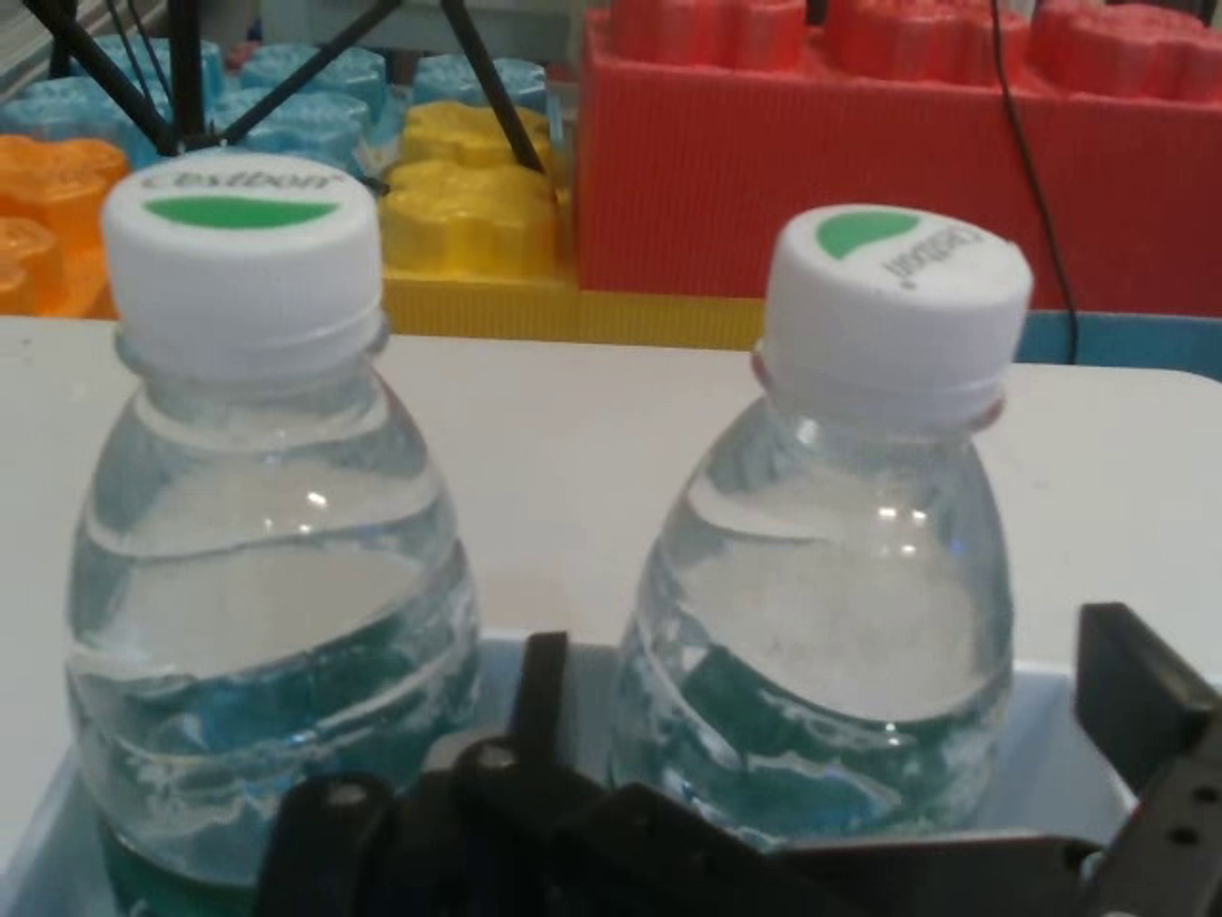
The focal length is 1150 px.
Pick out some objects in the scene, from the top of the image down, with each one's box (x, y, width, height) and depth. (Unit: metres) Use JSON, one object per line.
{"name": "red toy block", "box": [577, 0, 645, 315], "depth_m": 0.750}
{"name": "black tripod", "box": [23, 0, 519, 172], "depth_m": 0.834}
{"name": "yellow toy block", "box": [401, 101, 151, 69], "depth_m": 0.914}
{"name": "orange toy block", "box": [0, 136, 128, 181], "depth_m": 0.752}
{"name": "clear plastic water bottle", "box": [67, 153, 410, 735], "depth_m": 0.147}
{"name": "yellow toy block", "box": [380, 160, 179, 119], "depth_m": 0.773}
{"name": "yellow toy block", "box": [384, 267, 195, 75], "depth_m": 0.790}
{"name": "yellow toy block", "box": [579, 290, 185, 60], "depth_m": 0.804}
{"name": "light blue plastic bin", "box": [0, 638, 1132, 279], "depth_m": 0.248}

